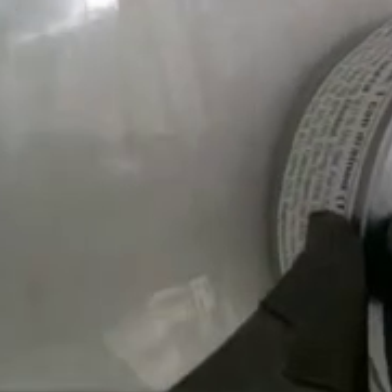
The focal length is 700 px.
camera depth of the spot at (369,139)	110 mm.
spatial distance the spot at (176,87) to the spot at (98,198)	24 mm.
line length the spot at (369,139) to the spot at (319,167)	14 mm.
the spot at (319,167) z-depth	122 mm.
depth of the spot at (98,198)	124 mm.
